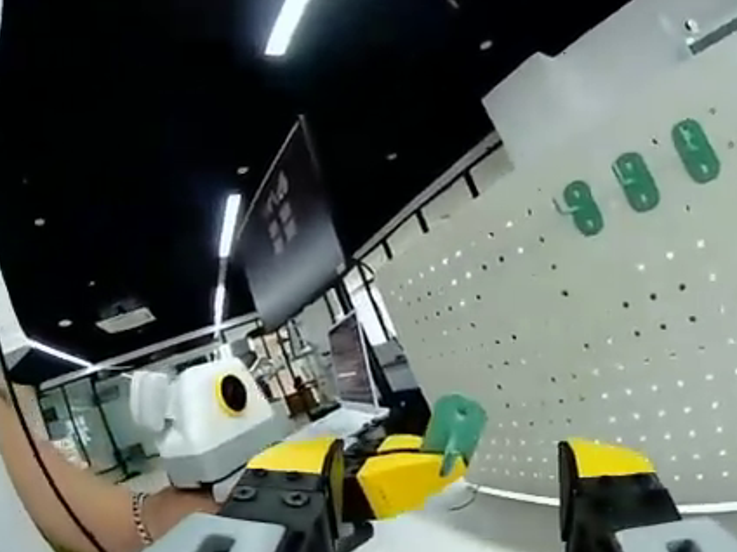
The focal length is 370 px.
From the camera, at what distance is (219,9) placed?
5.159 feet

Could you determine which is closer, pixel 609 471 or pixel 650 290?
pixel 609 471

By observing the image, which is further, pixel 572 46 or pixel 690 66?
pixel 572 46

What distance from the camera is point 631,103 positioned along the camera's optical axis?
0.616ft

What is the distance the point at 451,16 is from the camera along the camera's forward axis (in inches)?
81.21

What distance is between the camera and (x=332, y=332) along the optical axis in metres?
1.09

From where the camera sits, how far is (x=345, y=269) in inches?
27.40

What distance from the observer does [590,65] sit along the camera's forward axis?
2.08 m

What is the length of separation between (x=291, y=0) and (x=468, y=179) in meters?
3.07

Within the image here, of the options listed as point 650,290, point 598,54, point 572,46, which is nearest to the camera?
point 650,290

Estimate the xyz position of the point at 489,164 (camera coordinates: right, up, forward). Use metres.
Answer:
(1.274, 1.222, 3.688)

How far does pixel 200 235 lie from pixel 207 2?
8.736 feet

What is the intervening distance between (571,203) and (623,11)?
2.86m

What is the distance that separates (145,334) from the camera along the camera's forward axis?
5.67 metres

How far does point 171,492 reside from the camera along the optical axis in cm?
18.1

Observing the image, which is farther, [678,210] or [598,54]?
[598,54]

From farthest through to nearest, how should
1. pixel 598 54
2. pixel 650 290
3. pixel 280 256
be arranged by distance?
pixel 598 54, pixel 280 256, pixel 650 290

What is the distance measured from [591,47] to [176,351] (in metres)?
7.01

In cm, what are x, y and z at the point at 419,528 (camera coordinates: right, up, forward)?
(5.5, -36.8, 44.0)

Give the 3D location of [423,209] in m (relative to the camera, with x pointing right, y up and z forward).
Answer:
(0.715, 0.889, 4.786)

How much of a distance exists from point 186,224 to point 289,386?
8.240 ft

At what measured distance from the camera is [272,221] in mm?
933

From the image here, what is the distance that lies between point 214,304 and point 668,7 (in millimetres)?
6482
